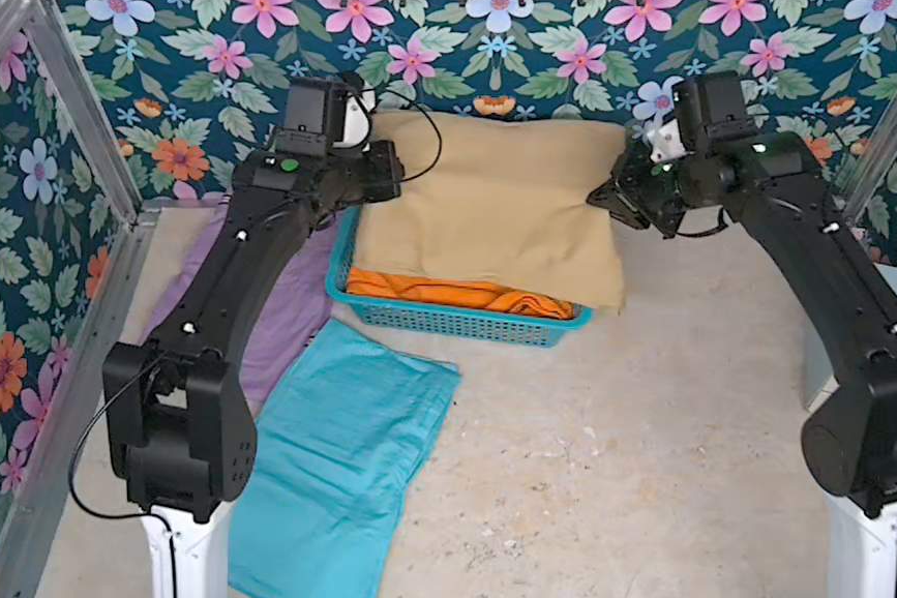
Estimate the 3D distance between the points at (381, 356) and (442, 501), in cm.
21.1
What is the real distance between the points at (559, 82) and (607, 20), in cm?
11.3
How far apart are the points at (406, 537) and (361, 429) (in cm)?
14.3
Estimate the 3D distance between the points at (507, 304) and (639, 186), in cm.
27.2
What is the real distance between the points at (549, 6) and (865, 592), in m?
0.755
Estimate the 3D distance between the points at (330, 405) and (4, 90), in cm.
57.3
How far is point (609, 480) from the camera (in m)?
0.937
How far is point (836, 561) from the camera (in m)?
0.633
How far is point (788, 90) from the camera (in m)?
1.110
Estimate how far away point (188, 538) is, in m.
0.583
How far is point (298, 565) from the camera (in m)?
0.837
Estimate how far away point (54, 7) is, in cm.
99.4
